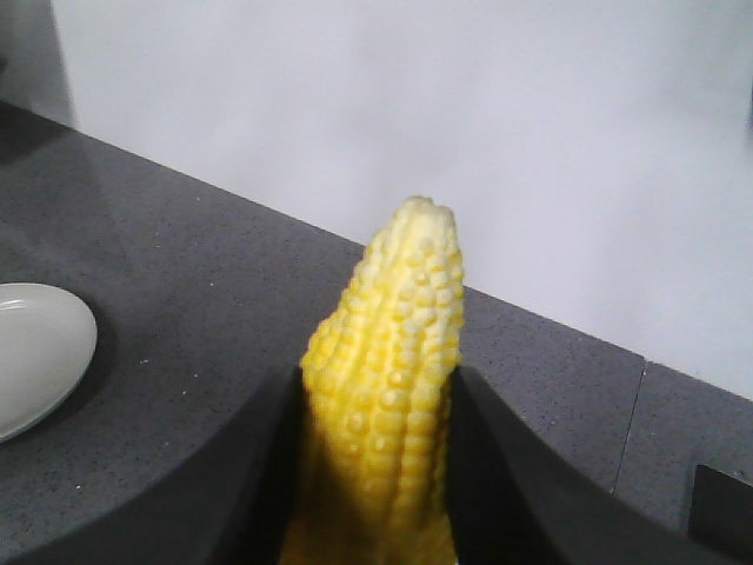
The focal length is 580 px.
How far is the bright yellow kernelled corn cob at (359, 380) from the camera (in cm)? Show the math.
True size ≈ 2.7 cm
Opposite edges: (304, 379), (449, 384)
Size in pixels = √((449 − 304)² + (384 − 379)²) = 145 px
Depth = focal length × true size / size in pixels = 580 × 2.7 / 145 = 10.8 cm
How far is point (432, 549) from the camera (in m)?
0.10
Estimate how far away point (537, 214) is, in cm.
56.4
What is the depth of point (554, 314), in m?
0.61
